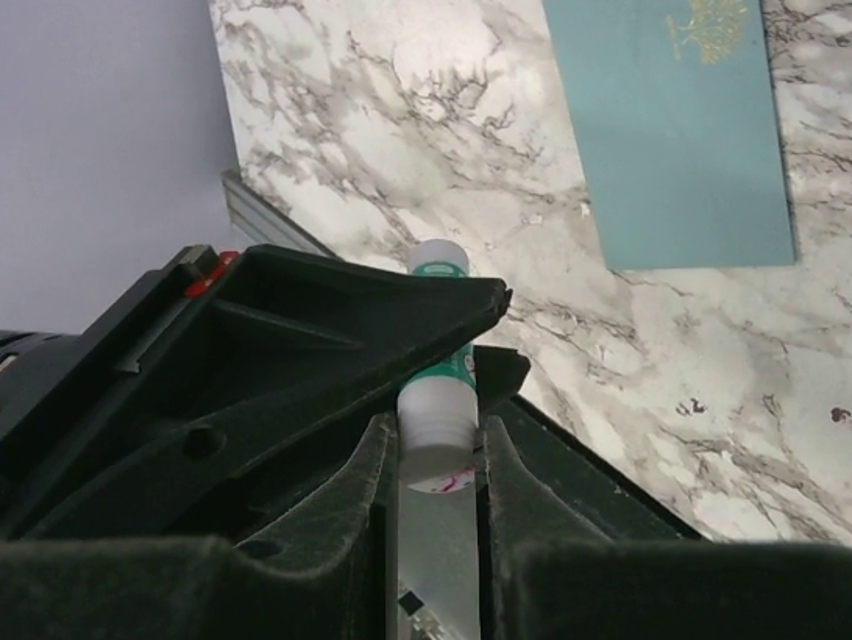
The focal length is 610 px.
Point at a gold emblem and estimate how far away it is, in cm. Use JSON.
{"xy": [713, 27], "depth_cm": 26.2}
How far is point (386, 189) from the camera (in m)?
0.51
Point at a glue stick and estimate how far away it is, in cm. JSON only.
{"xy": [436, 403], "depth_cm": 14.4}
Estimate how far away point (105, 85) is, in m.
0.62
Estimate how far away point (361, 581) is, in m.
0.09
